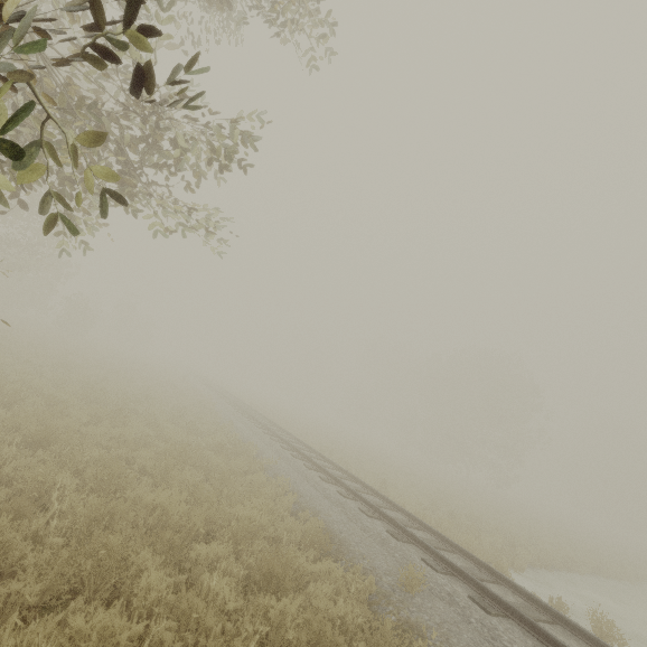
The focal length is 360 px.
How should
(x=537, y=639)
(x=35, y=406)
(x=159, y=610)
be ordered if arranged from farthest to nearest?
(x=35, y=406) > (x=537, y=639) > (x=159, y=610)

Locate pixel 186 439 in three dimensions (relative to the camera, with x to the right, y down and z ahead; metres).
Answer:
(-4.39, 3.70, 11.54)

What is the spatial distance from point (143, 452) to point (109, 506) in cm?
343

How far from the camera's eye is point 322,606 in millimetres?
5176

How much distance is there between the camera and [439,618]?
579cm

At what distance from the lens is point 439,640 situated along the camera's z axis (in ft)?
17.4

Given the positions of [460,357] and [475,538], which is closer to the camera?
[475,538]

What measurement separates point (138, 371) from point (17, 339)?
24.8ft

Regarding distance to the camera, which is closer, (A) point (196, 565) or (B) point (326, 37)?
(A) point (196, 565)

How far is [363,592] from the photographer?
19.3ft

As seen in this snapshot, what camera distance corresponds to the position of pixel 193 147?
540 cm

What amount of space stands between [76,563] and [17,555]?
2.02 ft

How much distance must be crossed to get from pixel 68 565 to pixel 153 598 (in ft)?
3.42

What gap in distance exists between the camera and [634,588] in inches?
761

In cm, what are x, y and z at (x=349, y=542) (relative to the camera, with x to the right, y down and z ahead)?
(56, 467, 775)

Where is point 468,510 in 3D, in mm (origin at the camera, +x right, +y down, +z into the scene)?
(7982, 10307, 19946)

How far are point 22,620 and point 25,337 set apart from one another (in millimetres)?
21547

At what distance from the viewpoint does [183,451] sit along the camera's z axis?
881 centimetres

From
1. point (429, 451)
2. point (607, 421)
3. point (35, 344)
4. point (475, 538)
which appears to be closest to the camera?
point (475, 538)

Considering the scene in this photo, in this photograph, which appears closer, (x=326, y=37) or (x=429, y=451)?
(x=326, y=37)
